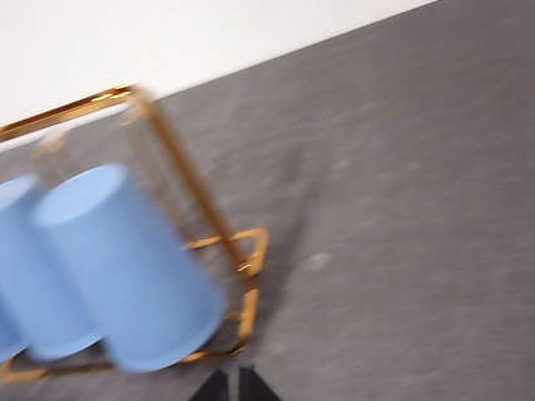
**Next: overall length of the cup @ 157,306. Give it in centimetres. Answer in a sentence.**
The actual length of the cup @ 157,306 is close to 12.4 cm.

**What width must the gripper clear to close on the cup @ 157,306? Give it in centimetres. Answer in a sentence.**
To grasp the cup @ 157,306, the gripper must open about 6.5 cm.

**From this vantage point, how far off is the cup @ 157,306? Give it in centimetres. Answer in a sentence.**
The distance from the camera to the cup @ 157,306 is 33.0 cm.

